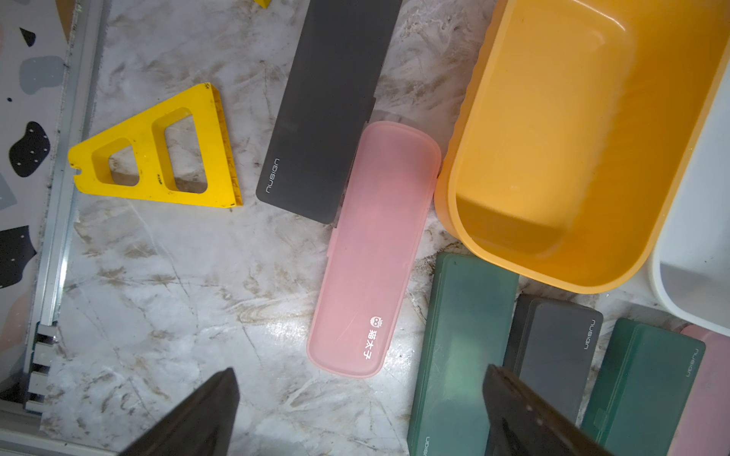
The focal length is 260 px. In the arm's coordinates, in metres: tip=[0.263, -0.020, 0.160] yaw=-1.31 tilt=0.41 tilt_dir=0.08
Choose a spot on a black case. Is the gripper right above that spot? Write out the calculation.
Black case: at (327, 106)
Going straight down, the gripper lands at: (349, 286)
Offset right in the image ≈ -0.016 m
Offset up in the image ≈ 0.141 m
Image right, in the arm's axes = (cos(yaw), sin(yaw)) = (cos(-1.31), sin(-1.31)) = (0.258, -0.966)
Image up, in the arm's axes = (-sin(yaw), cos(yaw)) = (0.966, 0.258)
Move = offset right × image right + offset up × image up = -0.016 × (0.258, -0.966) + 0.141 × (0.966, 0.258) = (0.132, 0.052) m
Target = tip + move = (0.263, -0.020) + (0.132, 0.052) = (0.395, 0.032) m
Length of the move = √(0.132² + 0.052²) = 0.142 m
Lined up (within 0.02 m)? 0.142 ≥ 0.02, so no
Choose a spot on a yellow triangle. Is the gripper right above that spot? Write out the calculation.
Yellow triangle: at (165, 150)
Going straight down, the gripper lands at: (349, 286)
Offset right in the image ≈ -0.157 m
Offset up in the image ≈ 0.112 m
Image right, in the arm's axes = (cos(yaw), sin(yaw)) = (cos(-1.31), sin(-1.31)) = (0.258, -0.966)
Image up, in the arm's axes = (-sin(yaw), cos(yaw)) = (0.966, 0.258)
Move = offset right × image right + offset up × image up = -0.157 × (0.258, -0.966) + 0.112 × (0.966, 0.258) = (0.068, 0.181) m
Target = tip + move = (0.263, -0.020) + (0.068, 0.181) = (0.331, 0.161) m
Length of the move = √(0.068² + 0.181²) = 0.193 m
Lined up (within 0.02 m)? 0.193 ≥ 0.02, so no
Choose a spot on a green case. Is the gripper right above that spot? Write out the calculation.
Green case: at (462, 348)
Going straight down, the gripper lands at: (349, 286)
Offset right in the image ≈ 0.102 m
Offset up in the image ≈ -0.054 m
Image right, in the arm's axes = (cos(yaw), sin(yaw)) = (cos(-1.31), sin(-1.31)) = (0.258, -0.966)
Image up, in the arm's axes = (-sin(yaw), cos(yaw)) = (0.966, 0.258)
Move = offset right × image right + offset up × image up = 0.102 × (0.258, -0.966) + (-0.054) × (0.966, 0.258) = (-0.026, -0.112) m
Target = tip + move = (0.263, -0.020) + (-0.026, -0.112) = (0.237, -0.132) m
Length of the move = √((-0.026)² + (-0.112)²) = 0.115 m
Lined up (within 0.02 m)? 0.115 ≥ 0.02, so no
